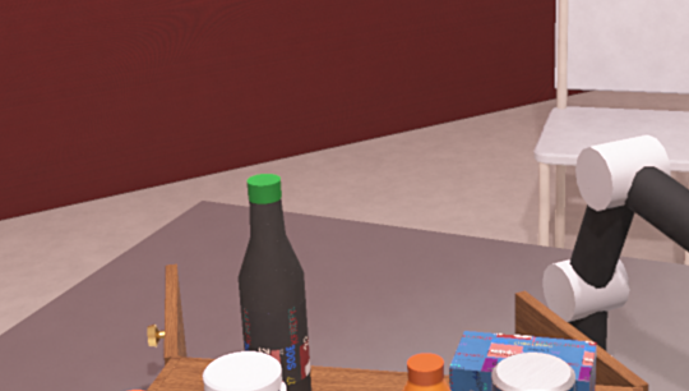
Distance from the point at [311, 231] to the point at [484, 317] in m?
about 0.41 metres
Does the point at [540, 327] fall at a range of less than 2 metres from the camera? Yes or no?
yes
What's the depth to the point at [311, 231] in m?
about 1.91 metres
